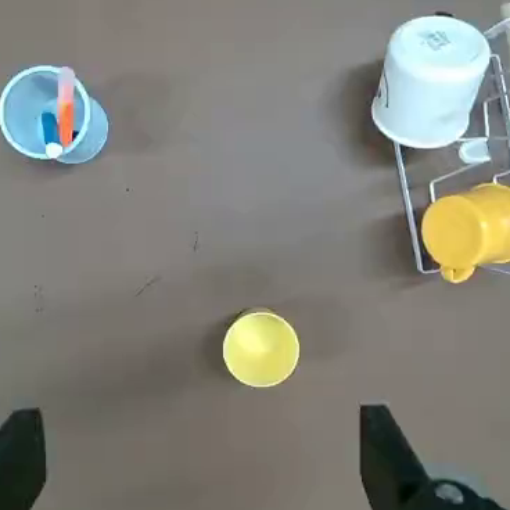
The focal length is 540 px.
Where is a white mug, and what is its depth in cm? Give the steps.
Location: (435, 56)
Edges: (408, 146), (450, 17)
Size in the image = √((450 − 408)² + (146 − 17)²) = 136 px
Actual size ≈ 11.9 cm
Distance = focal length × actual size ÷ size in the image = 540 × 11.9 ÷ 136 = 47.2 cm
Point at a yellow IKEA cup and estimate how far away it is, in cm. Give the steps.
Location: (478, 226)
Edges: (462, 193), (492, 262)
Size in the image = √((492 − 462)² + (262 − 193)²) = 75 px
Actual size ≈ 6.5 cm
Distance = focal length × actual size ÷ size in the image = 540 × 6.5 ÷ 75 = 46.8 cm
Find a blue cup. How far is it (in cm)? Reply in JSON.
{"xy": [29, 94], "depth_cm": 54.3}
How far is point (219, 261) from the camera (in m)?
0.618
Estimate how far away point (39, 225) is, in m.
0.619
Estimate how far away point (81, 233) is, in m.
0.618
